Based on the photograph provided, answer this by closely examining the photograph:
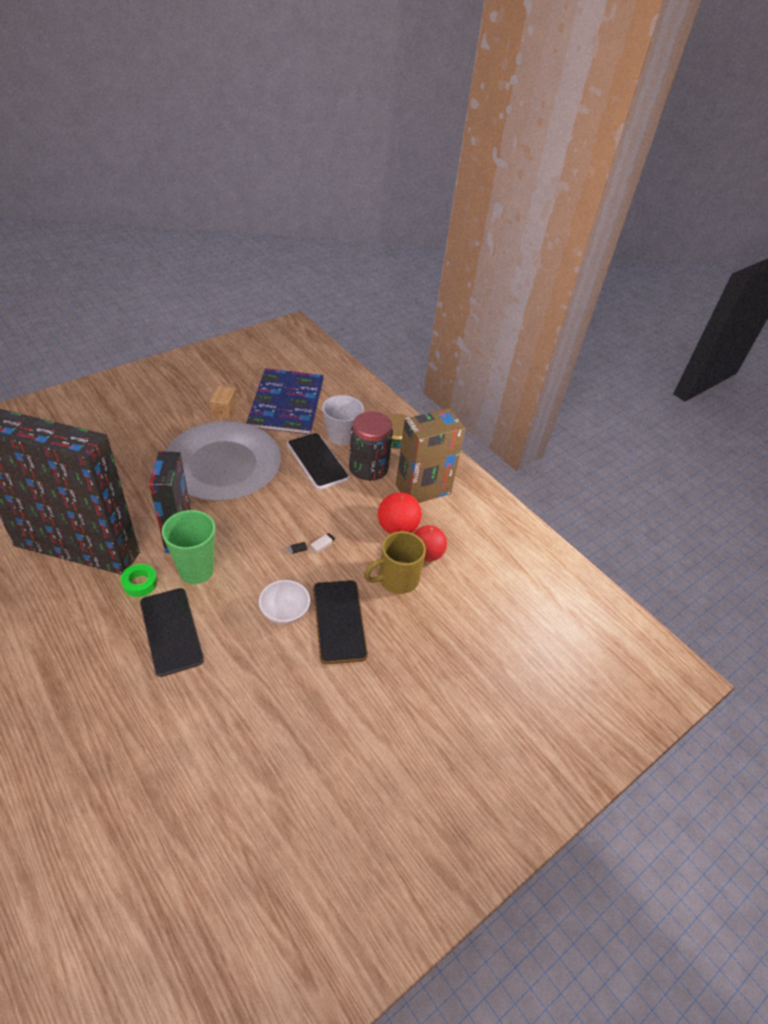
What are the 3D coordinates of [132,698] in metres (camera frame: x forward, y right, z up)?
(1.024, -0.378, -0.281)

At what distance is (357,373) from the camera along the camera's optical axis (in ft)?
5.352

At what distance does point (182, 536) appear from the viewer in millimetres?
1165

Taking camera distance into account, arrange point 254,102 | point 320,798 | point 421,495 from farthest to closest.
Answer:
1. point 254,102
2. point 421,495
3. point 320,798

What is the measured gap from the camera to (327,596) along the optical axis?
1.171m

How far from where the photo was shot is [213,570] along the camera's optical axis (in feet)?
3.910

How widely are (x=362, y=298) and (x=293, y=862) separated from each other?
2.743 meters

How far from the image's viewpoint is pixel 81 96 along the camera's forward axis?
10.087 feet

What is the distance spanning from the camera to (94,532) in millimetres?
1102

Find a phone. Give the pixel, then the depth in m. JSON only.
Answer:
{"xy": [318, 461], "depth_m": 1.399}

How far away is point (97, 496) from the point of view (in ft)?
3.385

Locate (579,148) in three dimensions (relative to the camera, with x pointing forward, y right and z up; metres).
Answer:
(1.752, 0.503, 0.936)

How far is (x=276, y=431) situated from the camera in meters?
1.464

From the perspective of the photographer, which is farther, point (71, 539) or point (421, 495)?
point (421, 495)

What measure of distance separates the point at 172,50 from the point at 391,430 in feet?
8.651

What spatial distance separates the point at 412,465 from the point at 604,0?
1.203 metres

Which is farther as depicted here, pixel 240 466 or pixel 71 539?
pixel 240 466

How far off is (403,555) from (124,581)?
1.578 ft
